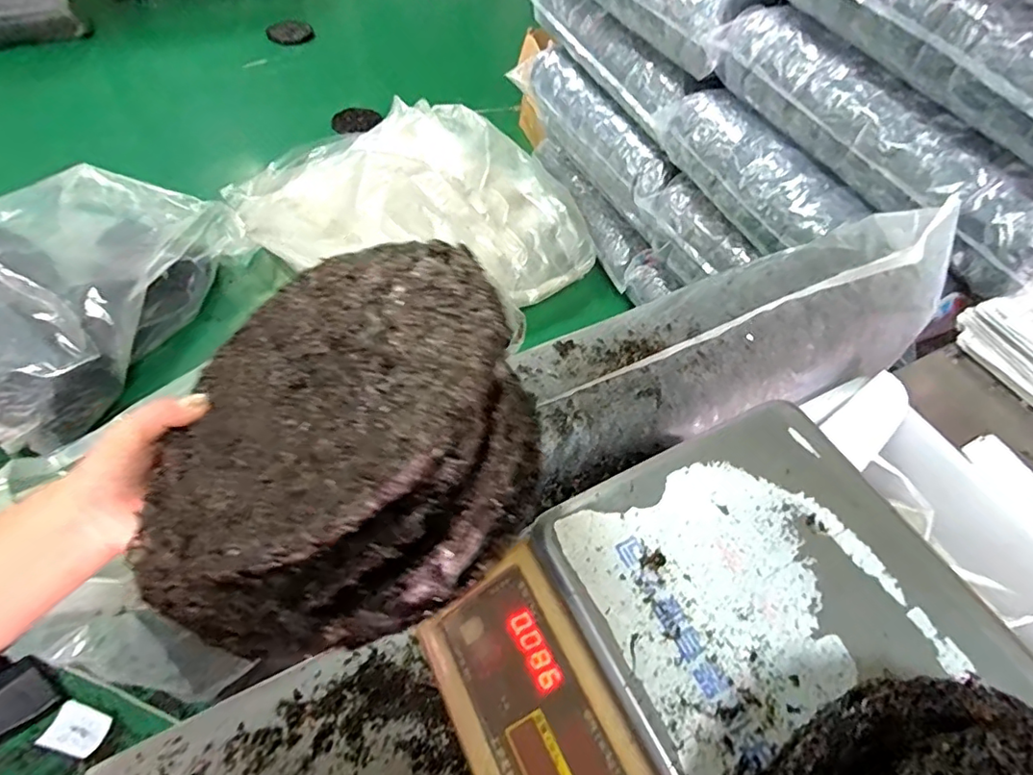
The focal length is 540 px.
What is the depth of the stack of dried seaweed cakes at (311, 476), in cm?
30.4
